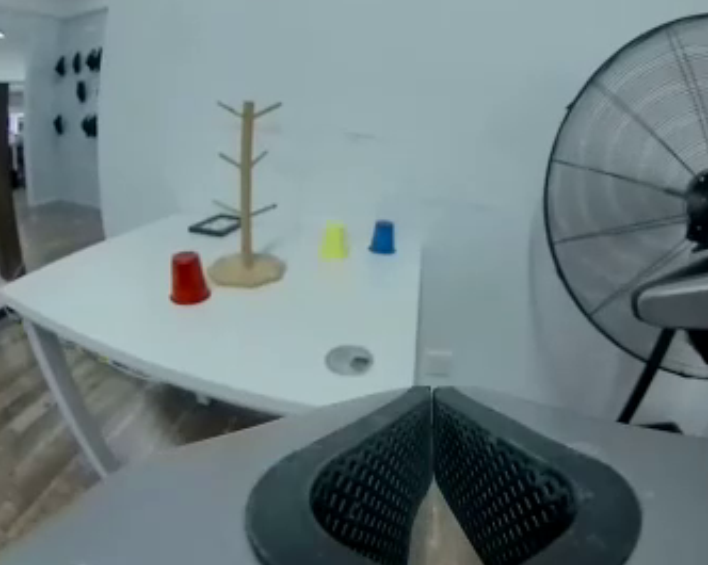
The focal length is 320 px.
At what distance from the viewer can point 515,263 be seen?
853mm

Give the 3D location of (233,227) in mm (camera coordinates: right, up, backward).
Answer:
(-347, 151, -915)

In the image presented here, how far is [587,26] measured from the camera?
53.4cm

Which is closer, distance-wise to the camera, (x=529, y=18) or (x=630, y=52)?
(x=630, y=52)

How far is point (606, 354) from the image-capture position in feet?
2.967

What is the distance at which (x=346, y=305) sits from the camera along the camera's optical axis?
1.963 feet

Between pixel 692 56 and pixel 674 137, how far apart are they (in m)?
0.172

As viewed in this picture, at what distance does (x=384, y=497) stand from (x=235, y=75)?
3.424ft

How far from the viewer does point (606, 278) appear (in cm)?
60.5

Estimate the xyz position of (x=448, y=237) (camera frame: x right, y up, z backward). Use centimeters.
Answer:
(26.3, 12.3, -86.9)

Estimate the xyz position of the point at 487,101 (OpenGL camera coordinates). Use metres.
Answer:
(0.329, 0.462, -0.692)

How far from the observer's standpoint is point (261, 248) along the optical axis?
2.682 ft

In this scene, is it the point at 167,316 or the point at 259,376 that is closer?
the point at 259,376

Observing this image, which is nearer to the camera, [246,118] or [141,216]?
[246,118]

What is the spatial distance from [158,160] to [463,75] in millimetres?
990

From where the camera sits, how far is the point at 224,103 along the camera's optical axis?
86.0 cm

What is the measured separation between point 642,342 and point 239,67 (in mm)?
1316

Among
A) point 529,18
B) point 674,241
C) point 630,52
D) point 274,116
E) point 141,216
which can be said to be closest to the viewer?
point 630,52

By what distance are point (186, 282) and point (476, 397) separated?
0.557 m

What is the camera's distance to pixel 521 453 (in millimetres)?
64

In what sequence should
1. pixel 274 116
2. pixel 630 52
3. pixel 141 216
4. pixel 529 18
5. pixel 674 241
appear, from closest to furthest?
pixel 630 52 → pixel 674 241 → pixel 529 18 → pixel 274 116 → pixel 141 216

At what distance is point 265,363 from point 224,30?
92.6cm

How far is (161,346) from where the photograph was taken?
458mm
